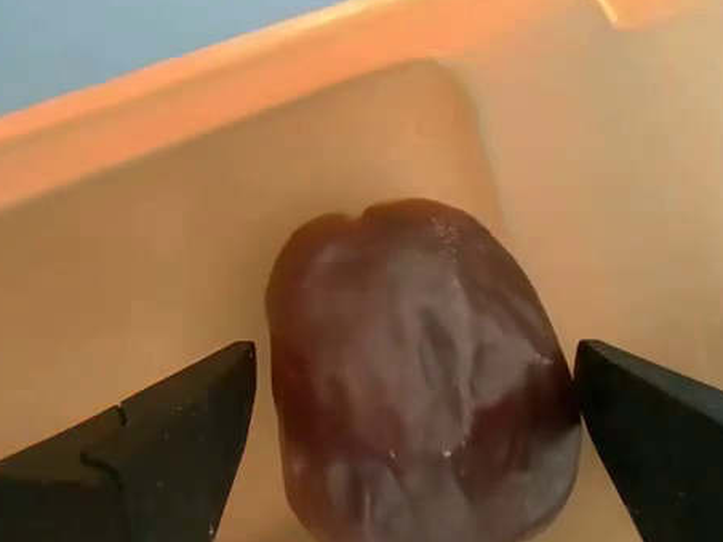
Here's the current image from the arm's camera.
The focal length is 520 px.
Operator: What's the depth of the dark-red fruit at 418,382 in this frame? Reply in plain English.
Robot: Depth: 9.2 cm.
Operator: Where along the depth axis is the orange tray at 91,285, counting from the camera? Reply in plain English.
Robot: 13.4 cm, roughly.
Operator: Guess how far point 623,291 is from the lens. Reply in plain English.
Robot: 19.5 cm or so.
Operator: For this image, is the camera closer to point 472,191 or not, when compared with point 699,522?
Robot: no
